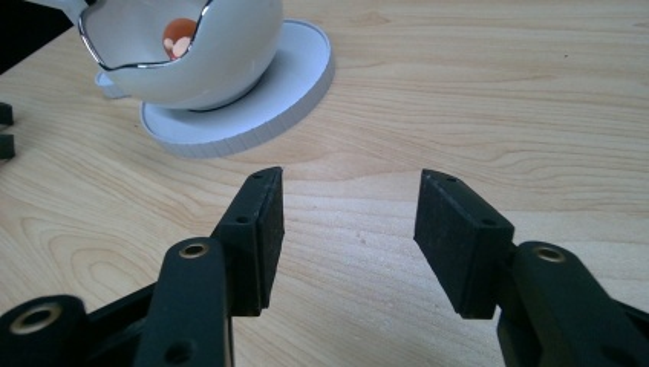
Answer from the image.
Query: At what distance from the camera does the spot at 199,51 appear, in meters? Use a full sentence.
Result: The estimated depth of the spot at 199,51 from the camera is 0.190 m.
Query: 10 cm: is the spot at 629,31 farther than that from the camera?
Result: Yes.
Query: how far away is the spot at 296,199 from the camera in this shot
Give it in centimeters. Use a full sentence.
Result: The spot at 296,199 lies at roughly 19.8 cm from the camera.
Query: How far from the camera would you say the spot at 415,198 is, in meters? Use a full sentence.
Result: The z-distance from the camera to the spot at 415,198 is 0.180 m.
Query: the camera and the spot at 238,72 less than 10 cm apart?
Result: No.
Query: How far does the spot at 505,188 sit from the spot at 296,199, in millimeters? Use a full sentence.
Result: The distance separating the spot at 296,199 and the spot at 505,188 is roughly 114 mm.
